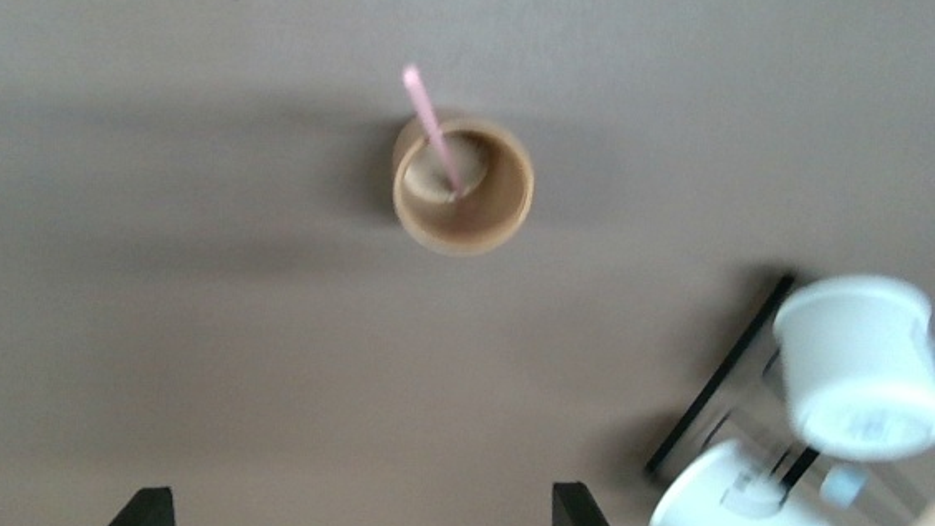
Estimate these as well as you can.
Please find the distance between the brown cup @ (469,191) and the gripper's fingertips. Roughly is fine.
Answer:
13 in
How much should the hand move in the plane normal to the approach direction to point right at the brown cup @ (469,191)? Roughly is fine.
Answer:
2 in right; 3 in up
